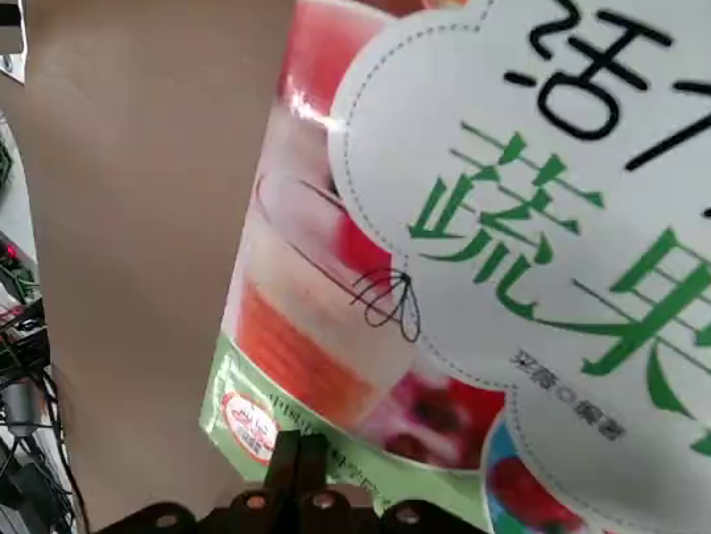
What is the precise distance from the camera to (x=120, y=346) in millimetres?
329

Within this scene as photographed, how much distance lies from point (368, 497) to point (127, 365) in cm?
26.4

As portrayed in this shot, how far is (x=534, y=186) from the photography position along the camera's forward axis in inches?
3.47

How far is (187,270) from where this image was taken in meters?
0.25

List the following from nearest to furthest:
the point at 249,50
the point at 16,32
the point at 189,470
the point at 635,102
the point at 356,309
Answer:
the point at 635,102
the point at 356,309
the point at 249,50
the point at 16,32
the point at 189,470

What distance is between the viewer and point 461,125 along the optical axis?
9.2 centimetres

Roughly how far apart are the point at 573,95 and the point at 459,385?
6.4cm

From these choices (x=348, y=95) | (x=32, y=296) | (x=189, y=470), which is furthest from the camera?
(x=32, y=296)

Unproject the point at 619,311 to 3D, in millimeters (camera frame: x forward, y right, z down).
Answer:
(88, 45, 8)

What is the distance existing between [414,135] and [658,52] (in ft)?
0.13

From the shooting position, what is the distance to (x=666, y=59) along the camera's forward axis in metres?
0.07

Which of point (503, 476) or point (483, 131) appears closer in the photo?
point (483, 131)

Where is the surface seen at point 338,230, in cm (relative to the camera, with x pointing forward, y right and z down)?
(11.8, -0.4, -0.8)

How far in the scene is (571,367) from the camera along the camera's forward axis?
97 millimetres

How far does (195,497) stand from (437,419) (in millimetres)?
289

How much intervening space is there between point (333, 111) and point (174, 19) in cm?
12.7

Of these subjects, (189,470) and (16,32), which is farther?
(189,470)

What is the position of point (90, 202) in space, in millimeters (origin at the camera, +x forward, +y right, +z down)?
(283, -150, -37)

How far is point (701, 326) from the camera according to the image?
0.08 metres

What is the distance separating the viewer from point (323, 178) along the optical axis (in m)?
0.12

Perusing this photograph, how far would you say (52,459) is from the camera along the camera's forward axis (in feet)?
1.78

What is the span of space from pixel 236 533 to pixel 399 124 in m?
0.08
